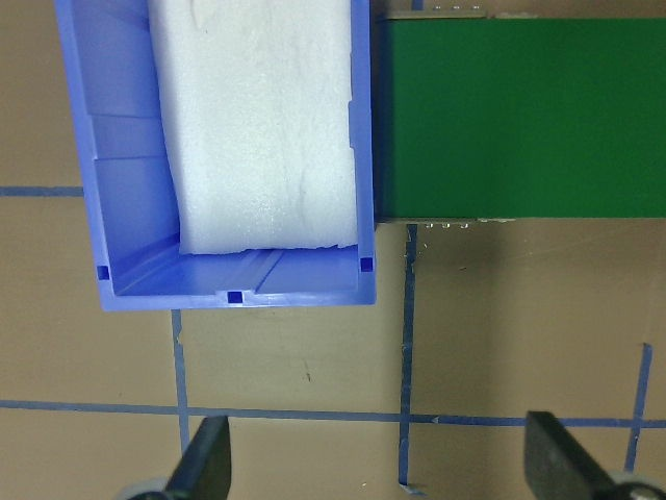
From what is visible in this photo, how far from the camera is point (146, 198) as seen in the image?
15.70 inches

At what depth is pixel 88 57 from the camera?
1.072 ft

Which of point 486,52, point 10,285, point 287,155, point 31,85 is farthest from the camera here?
point 10,285

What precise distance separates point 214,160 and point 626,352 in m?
0.440

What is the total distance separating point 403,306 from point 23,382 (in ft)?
1.379

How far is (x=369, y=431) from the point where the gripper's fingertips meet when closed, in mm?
380

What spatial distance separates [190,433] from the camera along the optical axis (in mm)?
527

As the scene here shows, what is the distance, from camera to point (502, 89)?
0.370m

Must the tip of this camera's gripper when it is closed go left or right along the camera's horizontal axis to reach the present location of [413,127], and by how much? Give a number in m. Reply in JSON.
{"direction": "right", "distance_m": 0.049}

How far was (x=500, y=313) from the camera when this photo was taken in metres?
0.478

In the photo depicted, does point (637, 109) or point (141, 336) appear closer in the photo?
point (637, 109)

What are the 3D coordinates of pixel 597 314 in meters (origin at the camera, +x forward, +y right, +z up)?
(0.473, 0.257, -0.061)

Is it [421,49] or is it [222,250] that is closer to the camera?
[421,49]

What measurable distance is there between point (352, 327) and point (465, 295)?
117mm

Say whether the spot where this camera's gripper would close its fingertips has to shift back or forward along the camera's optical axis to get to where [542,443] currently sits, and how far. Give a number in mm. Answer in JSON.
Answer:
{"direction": "back", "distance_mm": 29}

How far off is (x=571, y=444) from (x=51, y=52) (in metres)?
0.513

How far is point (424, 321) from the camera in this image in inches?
19.03

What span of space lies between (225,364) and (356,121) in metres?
0.309

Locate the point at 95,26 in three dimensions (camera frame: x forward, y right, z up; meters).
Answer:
(0.336, -0.168, 0.157)

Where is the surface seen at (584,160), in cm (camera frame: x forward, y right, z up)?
(37.7, 19.4, 7.1)

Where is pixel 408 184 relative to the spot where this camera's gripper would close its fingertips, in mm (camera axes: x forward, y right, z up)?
(227, 46, 111)

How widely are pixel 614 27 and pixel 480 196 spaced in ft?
0.508

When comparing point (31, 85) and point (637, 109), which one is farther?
point (31, 85)

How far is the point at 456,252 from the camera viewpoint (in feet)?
1.530

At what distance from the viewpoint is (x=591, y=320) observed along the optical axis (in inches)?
18.69

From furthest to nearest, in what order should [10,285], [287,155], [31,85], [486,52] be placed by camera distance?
1. [10,285]
2. [31,85]
3. [287,155]
4. [486,52]

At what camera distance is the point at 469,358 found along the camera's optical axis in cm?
49.0
